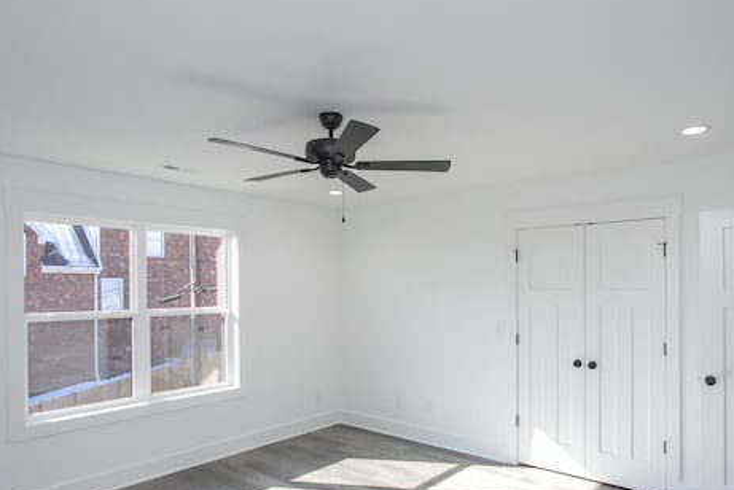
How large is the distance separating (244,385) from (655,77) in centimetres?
424

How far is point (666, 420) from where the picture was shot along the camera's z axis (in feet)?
11.9

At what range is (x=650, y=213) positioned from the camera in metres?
3.79

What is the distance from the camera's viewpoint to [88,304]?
4.15 meters

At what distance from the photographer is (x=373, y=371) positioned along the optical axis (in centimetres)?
562

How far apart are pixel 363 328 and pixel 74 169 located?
3163 millimetres

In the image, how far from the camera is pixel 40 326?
388cm

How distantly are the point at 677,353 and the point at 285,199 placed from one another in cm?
382

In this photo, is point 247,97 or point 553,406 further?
point 553,406

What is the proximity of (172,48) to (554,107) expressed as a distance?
5.88 feet

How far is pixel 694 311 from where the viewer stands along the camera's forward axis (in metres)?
3.57

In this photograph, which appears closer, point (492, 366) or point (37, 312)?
point (37, 312)

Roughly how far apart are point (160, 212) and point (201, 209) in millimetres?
384

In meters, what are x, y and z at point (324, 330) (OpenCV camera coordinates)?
(-0.48, 0.98, 5.79)

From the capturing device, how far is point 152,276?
14.9 feet

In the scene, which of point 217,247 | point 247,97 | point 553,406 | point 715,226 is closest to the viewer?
point 247,97

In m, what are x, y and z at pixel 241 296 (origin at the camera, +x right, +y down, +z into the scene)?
(-1.21, 0.51, 5.00)

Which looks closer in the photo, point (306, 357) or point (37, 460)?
point (37, 460)

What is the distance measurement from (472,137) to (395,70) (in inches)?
42.7

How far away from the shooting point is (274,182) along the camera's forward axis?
14.9ft

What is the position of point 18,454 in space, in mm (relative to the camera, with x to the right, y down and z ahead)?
(-2431, 1470, 3611)

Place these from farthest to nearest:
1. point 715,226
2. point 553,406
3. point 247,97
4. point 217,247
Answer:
1. point 217,247
2. point 553,406
3. point 715,226
4. point 247,97

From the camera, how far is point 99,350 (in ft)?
13.7
